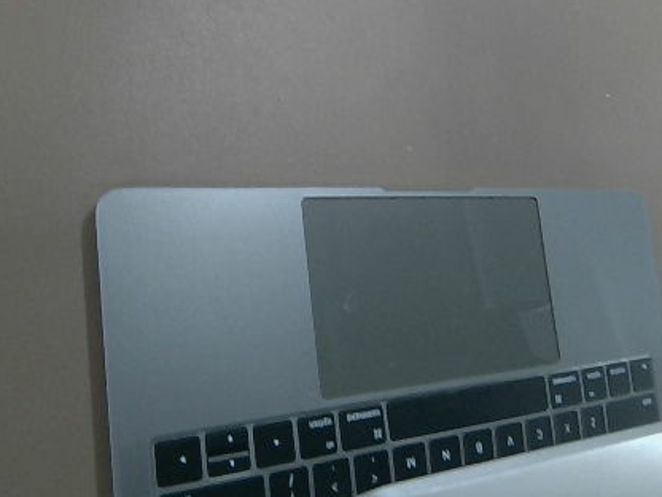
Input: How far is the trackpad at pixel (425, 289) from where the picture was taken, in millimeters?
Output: 338 mm
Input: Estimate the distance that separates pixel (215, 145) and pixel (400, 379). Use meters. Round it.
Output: 0.13 m
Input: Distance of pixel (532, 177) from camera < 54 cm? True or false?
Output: True
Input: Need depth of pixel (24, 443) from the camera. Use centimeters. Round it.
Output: 26 cm
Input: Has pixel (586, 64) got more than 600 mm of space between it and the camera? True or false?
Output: False
